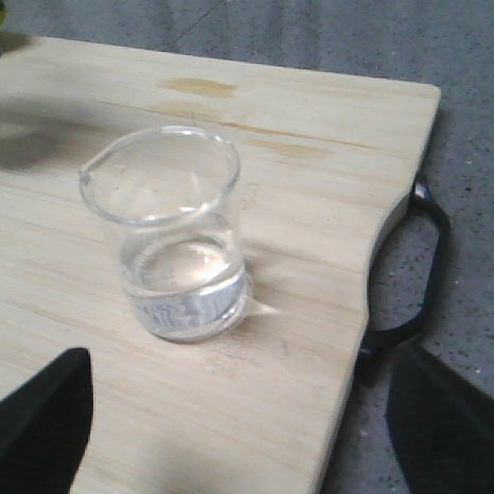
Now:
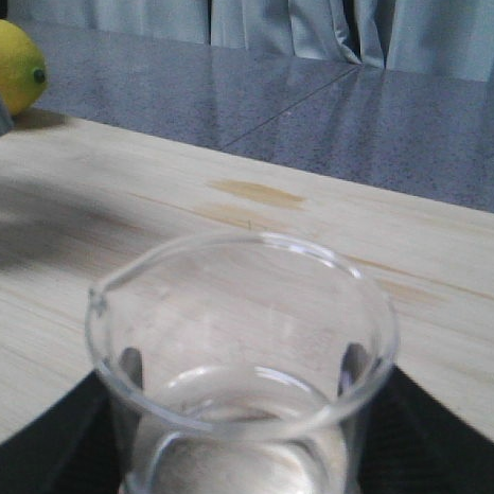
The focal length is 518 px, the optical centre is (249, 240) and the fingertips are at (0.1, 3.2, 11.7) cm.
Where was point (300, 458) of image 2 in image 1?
[217, 252]
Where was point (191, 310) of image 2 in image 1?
[140, 178]
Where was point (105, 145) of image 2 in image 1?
[67, 59]
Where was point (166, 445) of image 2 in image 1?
[142, 261]
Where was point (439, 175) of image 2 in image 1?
[355, 46]
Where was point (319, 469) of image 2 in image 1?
[226, 253]
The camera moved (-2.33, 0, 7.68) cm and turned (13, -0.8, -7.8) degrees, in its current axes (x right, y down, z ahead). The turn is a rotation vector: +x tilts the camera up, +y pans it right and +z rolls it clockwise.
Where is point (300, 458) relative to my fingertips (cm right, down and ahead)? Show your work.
In image 1: (217, 252)
Lens distortion: small
Without the rotation = (217, 252) rotated by (-13, 0.8, 7.8) degrees = (214, 368)
Shift in y = 368 − 458 = -90 px
Pixels from centre = 368 − 240 = 128 px
Depth = (focal length × move down − pixels from centre × move ahead) ÷ shift = (518 × 0 − 128 × 7.68) ÷ (-90) = (0 − 983.04) ÷ (-90) = -983.04 ÷ (-90) = 10.9 cm
Right of the camera = (x − centre x) × depth ÷ focal length = (300 − 249) × 10.9 ÷ 518 = 1.1 cm
Down from the camera = (y − centre y) × depth ÷ focal length = (458 − 240) × 10.9 ÷ 518 = 4.6 cm
Offset = (right, down, depth) − fingertips = (1.1, 4.6, 10.9) − (0.1, 3.2, 11.7) = (1.0, 1.4, -0.8) cm
Between the fingers? maybe
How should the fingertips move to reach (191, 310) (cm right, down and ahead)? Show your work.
In image 1: (140, 178)
Lens distortion: small
Without the rotation = (140, 178) rotated by (-13, 0.8, 7.8) degrees = (149, 282)
Shift in x = 149 − 191 = -42 px
Pixels from centre = 149 − 249 = -100 px
Depth = (focal length × move right − pixels from centre × move ahead) ÷ shift = (518 × (-2.33) − (-100) × 7.68) ÷ (-42) = (-1206.94 − (-768)) ÷ (-42) = -438.94 ÷ (-42) = 10.5 cm
Right of the camera = (x − centre x) × depth ÷ focal length = (191 − 249) × 10.5 ÷ 518 = -1.2 cm
Down from the camera = (y − centre y) × depth ÷ focal length = (310 − 240) × 10.5 ÷ 518 = 1.4 cm
Offset = (right, down, depth) − fingertips = (-1.2, 1.4, 10.5) − (0.1, 3.2, 11.7) = (-1.3, -1.8, -1.2) cm
Between the fingers? no
